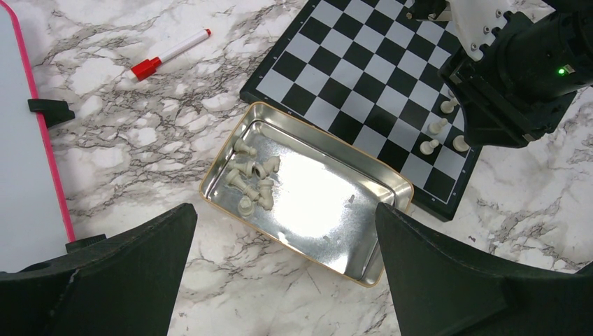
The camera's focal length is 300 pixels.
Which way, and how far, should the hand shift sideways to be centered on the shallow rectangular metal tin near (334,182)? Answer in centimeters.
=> right 4.9
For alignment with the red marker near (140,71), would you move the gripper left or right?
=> left
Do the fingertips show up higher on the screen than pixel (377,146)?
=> no
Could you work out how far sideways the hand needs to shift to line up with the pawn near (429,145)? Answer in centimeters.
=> right 16.0
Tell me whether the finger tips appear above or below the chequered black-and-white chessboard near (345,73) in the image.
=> below
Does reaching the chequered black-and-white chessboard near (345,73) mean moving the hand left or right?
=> right
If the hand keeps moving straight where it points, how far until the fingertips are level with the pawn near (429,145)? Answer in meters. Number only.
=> 0.167
